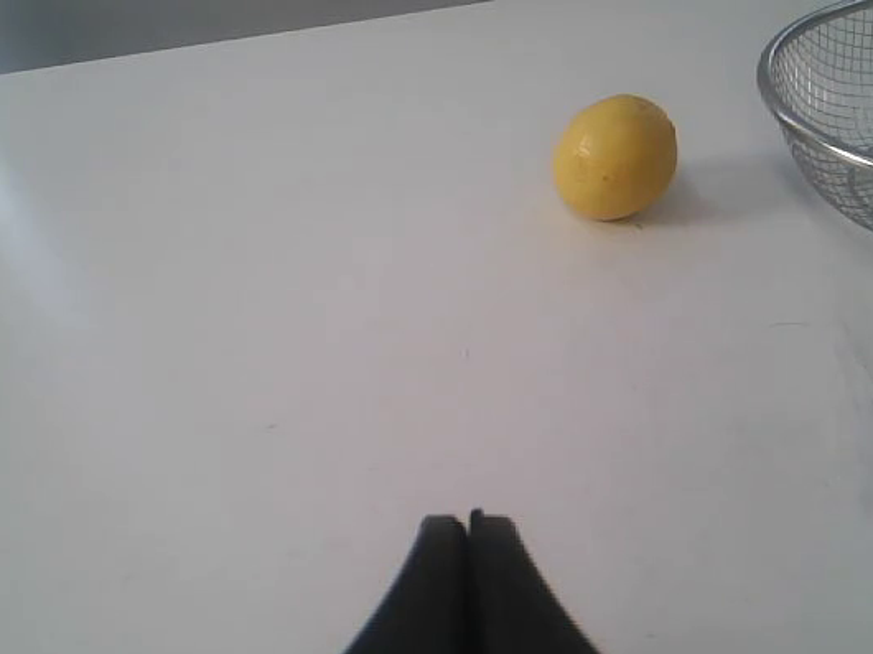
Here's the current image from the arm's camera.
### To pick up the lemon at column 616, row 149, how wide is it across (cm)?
Something like 6 centimeters.

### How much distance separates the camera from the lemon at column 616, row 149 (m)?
Somewhere near 0.37 meters.

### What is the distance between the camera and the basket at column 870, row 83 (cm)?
Around 44 centimeters.

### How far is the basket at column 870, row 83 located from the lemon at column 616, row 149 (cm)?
Just about 17 centimeters.

